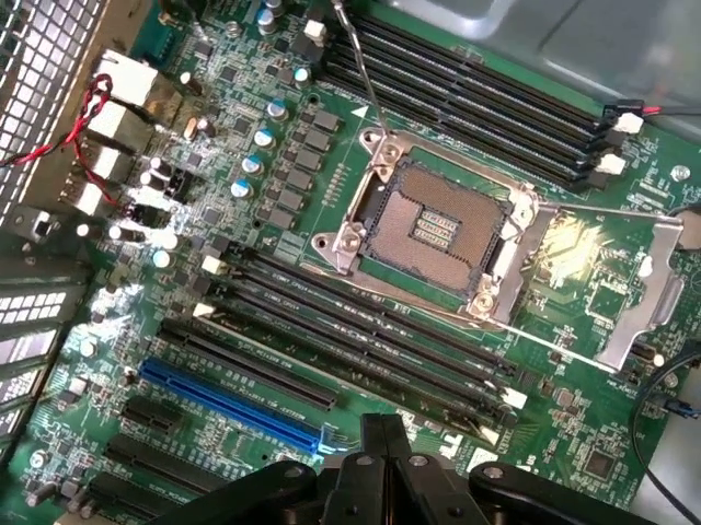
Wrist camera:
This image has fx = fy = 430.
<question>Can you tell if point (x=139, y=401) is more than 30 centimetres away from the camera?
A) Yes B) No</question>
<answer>B</answer>
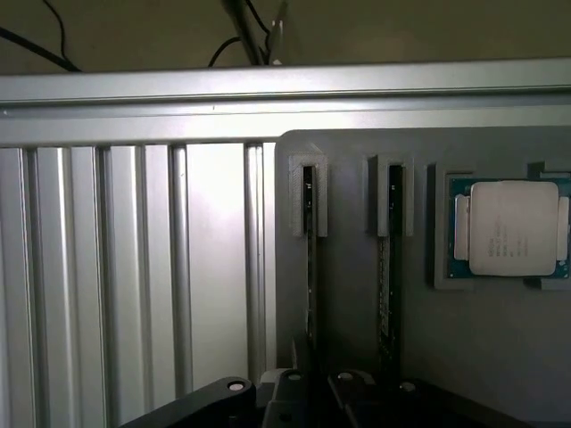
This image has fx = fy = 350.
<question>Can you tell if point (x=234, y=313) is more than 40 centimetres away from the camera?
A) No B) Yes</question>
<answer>A</answer>
